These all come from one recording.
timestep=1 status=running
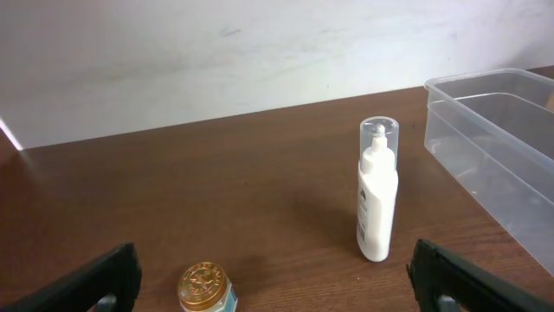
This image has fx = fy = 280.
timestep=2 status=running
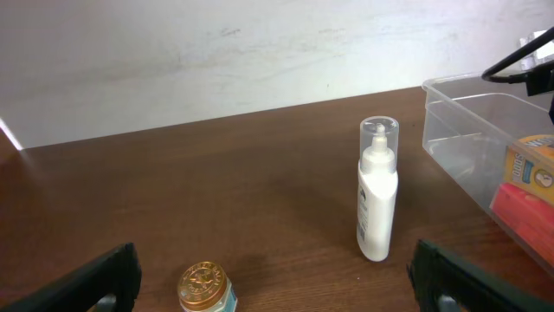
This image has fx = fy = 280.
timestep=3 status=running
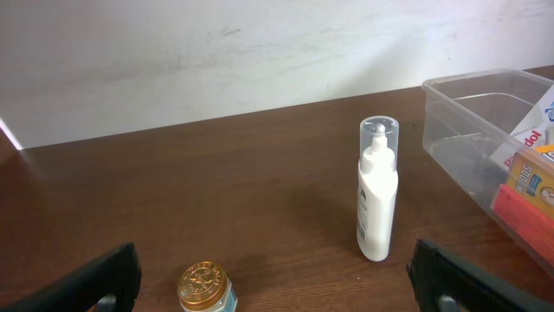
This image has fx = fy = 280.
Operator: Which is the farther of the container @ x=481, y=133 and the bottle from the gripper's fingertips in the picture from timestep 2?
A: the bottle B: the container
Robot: B
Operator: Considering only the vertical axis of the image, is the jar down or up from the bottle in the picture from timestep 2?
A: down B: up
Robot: A
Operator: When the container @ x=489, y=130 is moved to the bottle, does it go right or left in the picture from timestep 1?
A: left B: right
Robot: A
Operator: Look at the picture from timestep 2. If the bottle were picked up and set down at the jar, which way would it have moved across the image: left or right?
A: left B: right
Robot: A
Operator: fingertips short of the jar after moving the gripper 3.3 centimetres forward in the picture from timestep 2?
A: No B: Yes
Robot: B
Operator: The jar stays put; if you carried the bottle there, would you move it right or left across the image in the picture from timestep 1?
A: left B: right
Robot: A
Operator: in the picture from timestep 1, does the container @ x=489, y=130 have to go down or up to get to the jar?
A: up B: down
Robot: B
